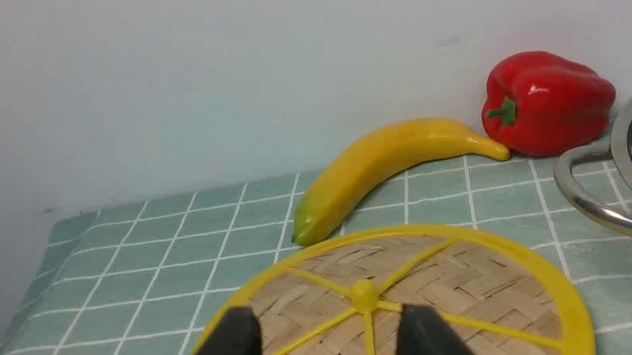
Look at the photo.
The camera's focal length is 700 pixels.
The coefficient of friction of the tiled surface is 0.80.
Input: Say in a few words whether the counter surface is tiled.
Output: Yes, it is tiled.
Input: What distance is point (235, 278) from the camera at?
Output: 48.0 cm.
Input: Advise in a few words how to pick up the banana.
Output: Grip it gently around the middle.
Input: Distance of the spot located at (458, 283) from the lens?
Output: 37.9 cm.
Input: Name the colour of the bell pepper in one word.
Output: Red
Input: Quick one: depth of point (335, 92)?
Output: 56.4 cm.
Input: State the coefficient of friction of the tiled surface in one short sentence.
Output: The tiled surface's coefficient of friction is 0.80.
